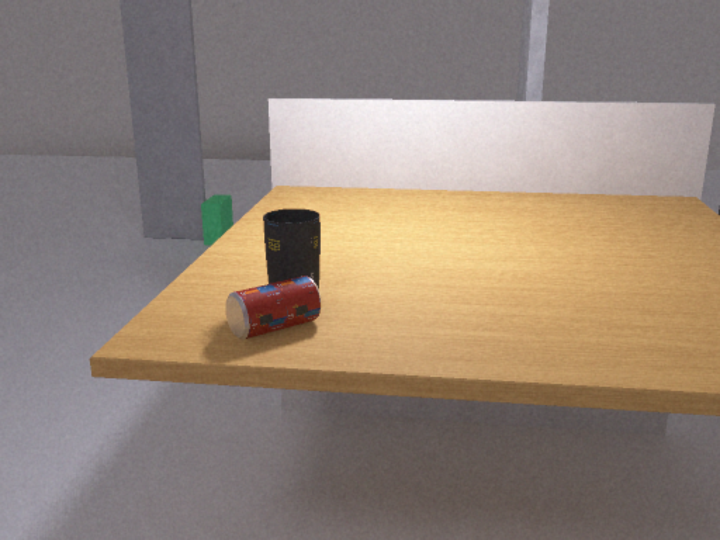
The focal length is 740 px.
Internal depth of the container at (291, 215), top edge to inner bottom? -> 13.4cm
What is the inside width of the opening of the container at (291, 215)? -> 8.3cm
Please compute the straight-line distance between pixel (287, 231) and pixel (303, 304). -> 11.5cm
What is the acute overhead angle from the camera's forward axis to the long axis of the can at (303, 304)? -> 55°
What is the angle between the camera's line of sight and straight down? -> 71°
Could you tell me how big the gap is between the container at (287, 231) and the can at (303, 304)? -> 0.7cm
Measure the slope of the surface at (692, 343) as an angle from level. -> 0°
